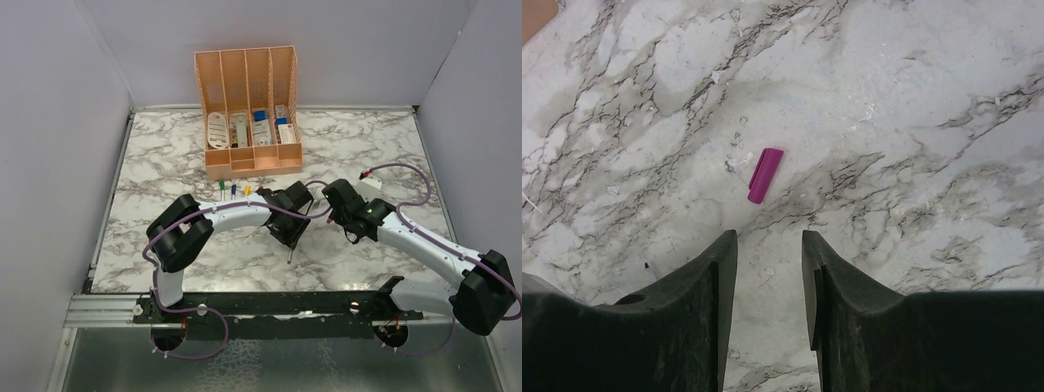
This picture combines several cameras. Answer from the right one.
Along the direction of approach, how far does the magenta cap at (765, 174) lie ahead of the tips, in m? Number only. 0.076
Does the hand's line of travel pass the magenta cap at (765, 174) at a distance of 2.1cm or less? No
